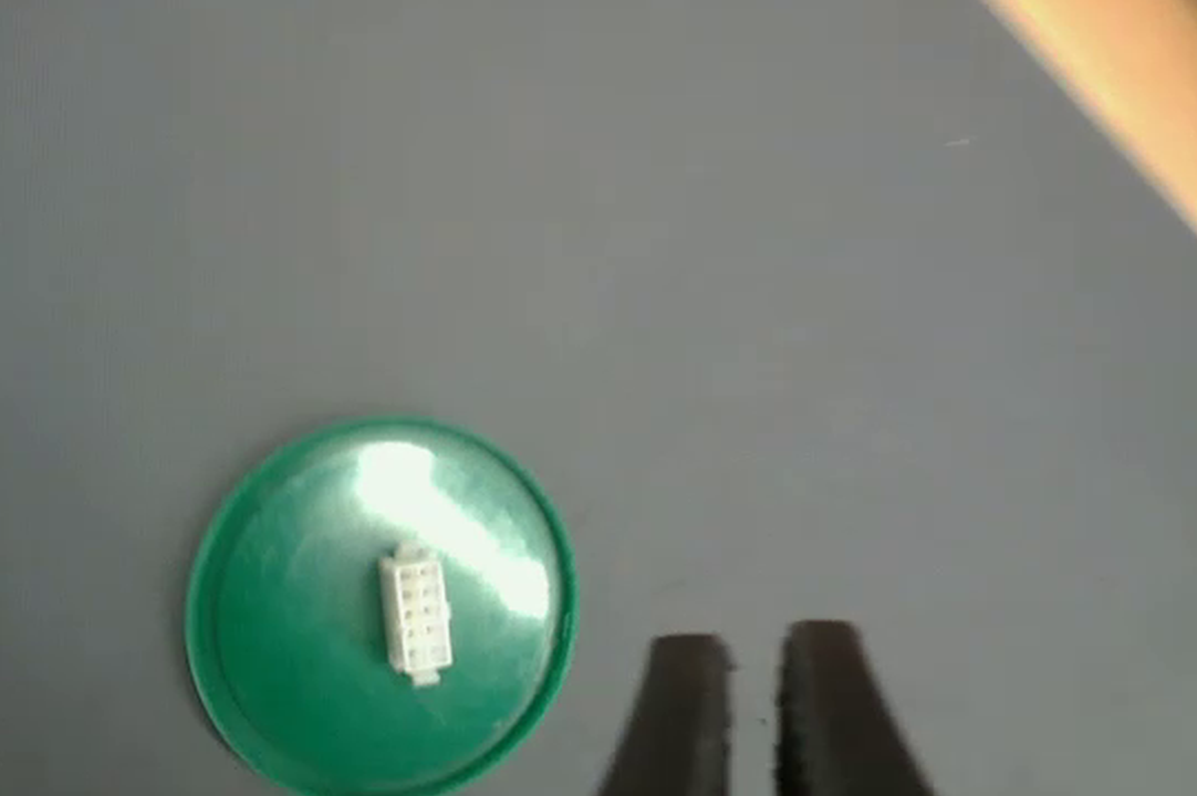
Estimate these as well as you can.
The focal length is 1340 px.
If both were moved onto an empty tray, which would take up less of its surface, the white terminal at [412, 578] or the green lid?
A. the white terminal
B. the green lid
A
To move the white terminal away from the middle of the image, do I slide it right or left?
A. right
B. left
B
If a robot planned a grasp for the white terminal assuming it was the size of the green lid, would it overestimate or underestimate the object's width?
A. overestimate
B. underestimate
A
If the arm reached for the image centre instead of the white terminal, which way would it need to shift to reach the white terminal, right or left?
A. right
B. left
B
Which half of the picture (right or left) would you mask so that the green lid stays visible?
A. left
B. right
B
